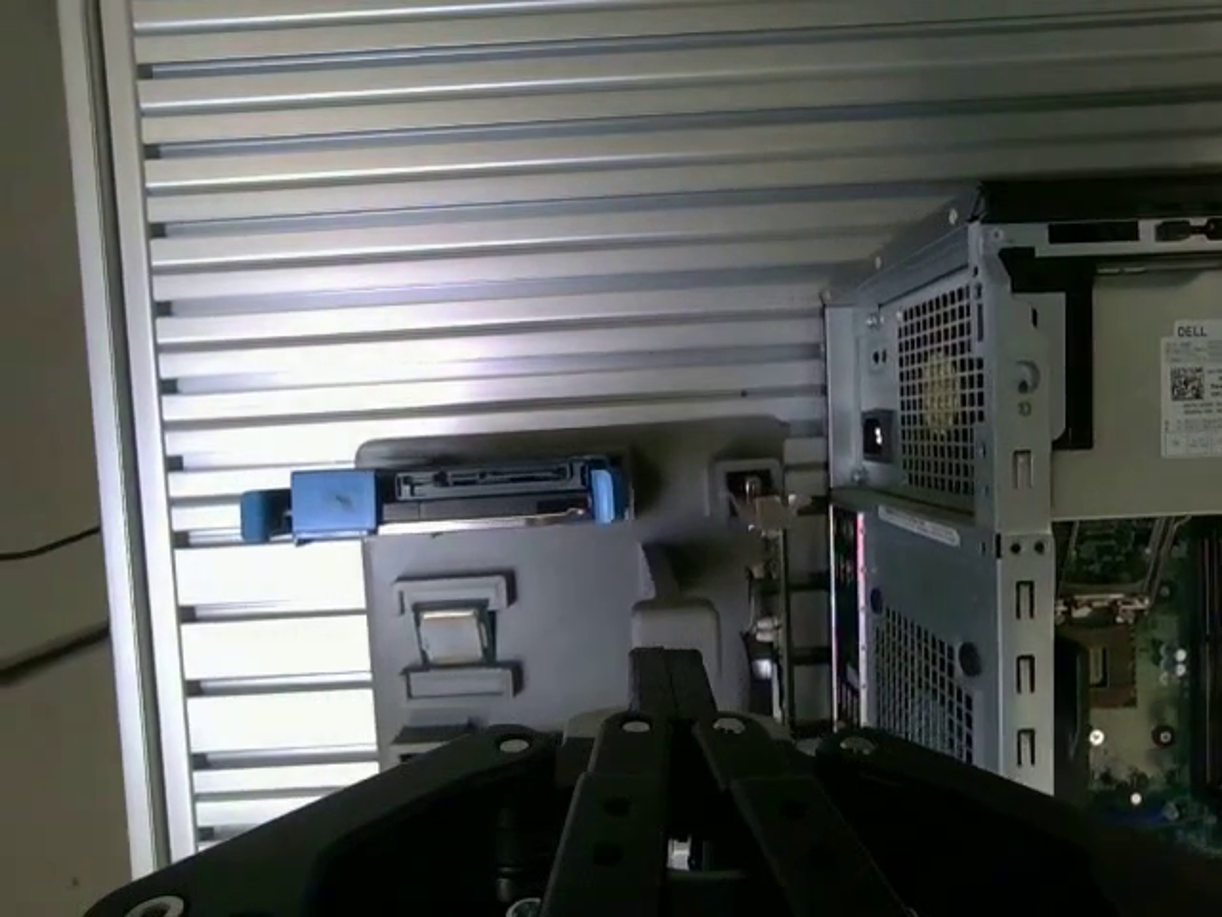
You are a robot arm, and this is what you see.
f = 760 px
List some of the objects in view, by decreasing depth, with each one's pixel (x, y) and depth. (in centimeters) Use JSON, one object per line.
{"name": "small metal block", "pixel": [447, 637], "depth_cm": 37.6}
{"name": "small metal block", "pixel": [770, 514], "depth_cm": 26.3}

